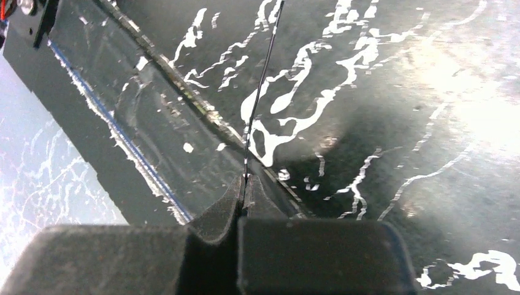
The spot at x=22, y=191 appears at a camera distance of 0.310 m.
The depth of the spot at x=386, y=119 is 0.132 m.
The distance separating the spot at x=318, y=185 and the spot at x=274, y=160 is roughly 0.030 m.
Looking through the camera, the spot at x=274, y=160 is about 0.162 m away.
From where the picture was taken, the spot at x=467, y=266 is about 0.125 m away.
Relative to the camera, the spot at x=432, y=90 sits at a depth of 0.122 m.
